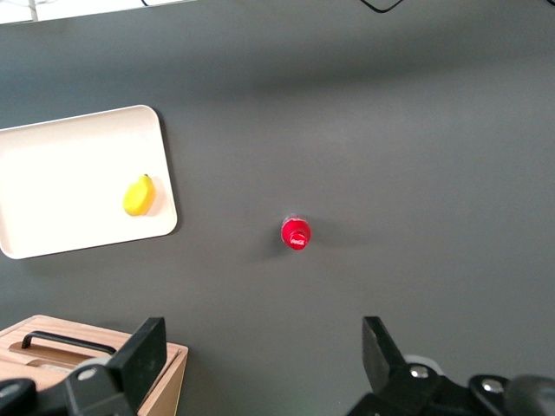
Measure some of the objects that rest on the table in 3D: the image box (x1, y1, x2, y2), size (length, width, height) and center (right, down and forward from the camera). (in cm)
1. red bottle: [281, 214, 311, 250], [4.9, 4.7, 15.5], [3.3, 3.9, 61.4] cm

